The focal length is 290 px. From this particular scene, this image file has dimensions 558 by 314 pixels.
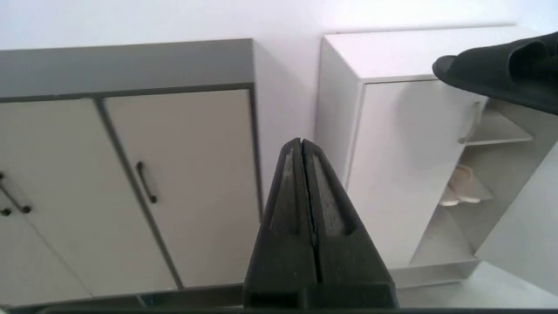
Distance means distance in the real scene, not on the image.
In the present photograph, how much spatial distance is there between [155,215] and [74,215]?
14.7 cm

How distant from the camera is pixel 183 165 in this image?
1.545 feet

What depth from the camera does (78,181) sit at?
48.2 cm

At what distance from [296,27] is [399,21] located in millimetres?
221

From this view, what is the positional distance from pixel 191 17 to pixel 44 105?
299mm

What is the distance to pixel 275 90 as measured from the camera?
26.35 inches

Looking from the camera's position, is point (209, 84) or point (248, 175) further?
point (248, 175)

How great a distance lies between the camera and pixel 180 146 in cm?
44.8

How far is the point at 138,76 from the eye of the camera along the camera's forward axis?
1.410ft

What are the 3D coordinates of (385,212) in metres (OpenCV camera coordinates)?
(0.235, 0.109, 0.613)

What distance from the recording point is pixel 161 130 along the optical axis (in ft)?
1.410

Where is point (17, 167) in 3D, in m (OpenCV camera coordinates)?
(-0.415, 0.010, 0.460)

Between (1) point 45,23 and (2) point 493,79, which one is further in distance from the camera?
(1) point 45,23

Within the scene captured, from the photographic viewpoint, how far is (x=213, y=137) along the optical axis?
0.441 m

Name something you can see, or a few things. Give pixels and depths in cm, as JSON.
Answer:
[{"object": "white cabinet", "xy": [393, 52], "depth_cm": 49.3}]

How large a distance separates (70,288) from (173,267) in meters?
0.270

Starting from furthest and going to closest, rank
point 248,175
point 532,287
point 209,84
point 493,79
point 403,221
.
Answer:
point 532,287
point 403,221
point 248,175
point 209,84
point 493,79

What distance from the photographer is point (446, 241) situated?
0.834 meters
